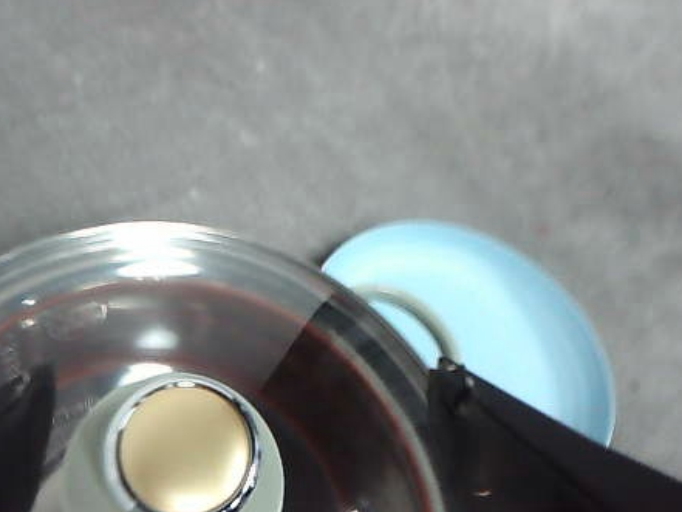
**Question:** Does the lid knob located at column 183, row 466 measure less than 0.02 m from side to side? Answer in JSON.
**Answer:** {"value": false}

**Question:** If I'm looking through this camera, how far away is the lid knob located at column 183, row 466? (in meters) Answer in JSON.
**Answer:** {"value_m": 0.200}

